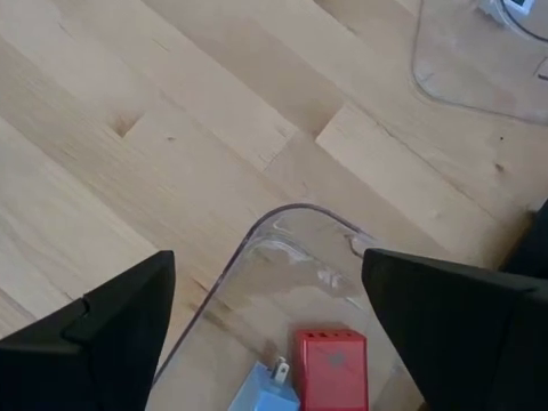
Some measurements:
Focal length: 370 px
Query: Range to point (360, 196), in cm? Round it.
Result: 30
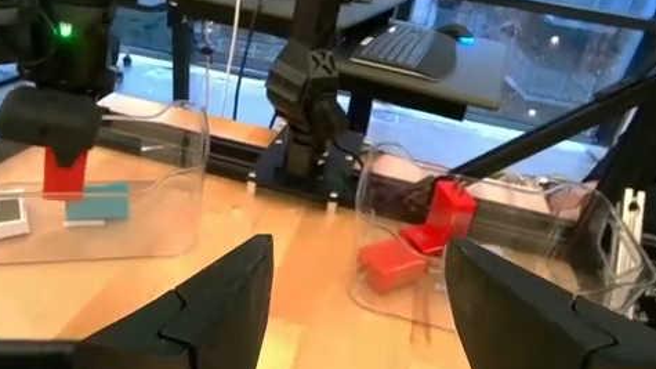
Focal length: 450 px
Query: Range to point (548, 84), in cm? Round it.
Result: 309
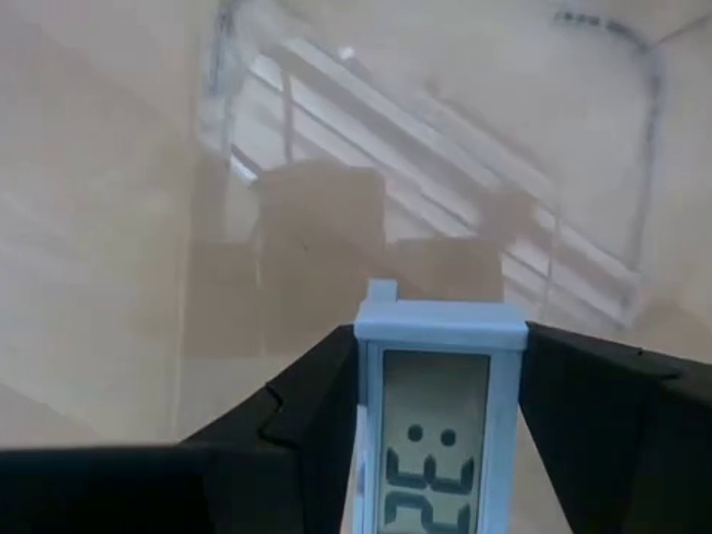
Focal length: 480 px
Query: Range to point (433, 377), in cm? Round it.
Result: 10
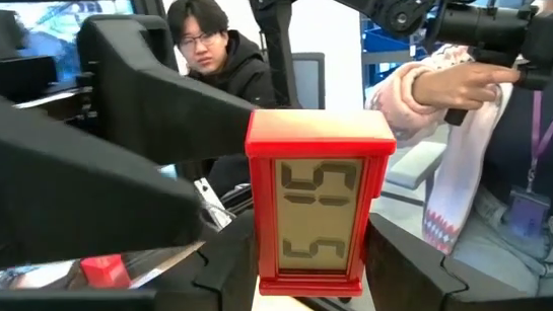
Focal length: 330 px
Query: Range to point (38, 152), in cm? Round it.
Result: 6
